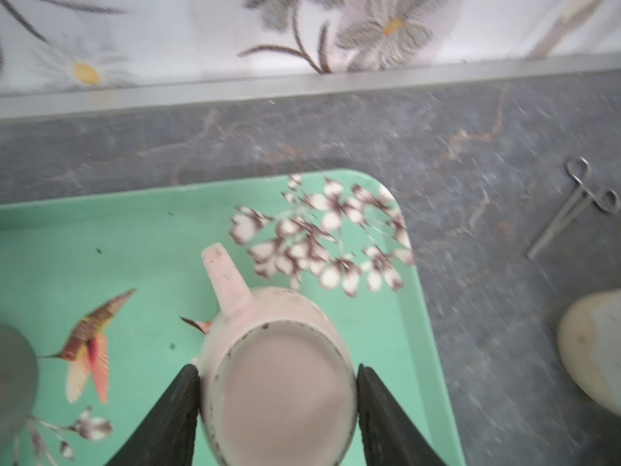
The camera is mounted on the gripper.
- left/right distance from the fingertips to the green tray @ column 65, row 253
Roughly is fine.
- 152 mm to the left to line up with the green tray @ column 65, row 253.
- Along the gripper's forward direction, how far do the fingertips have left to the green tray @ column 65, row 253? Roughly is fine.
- Around 100 mm forward.
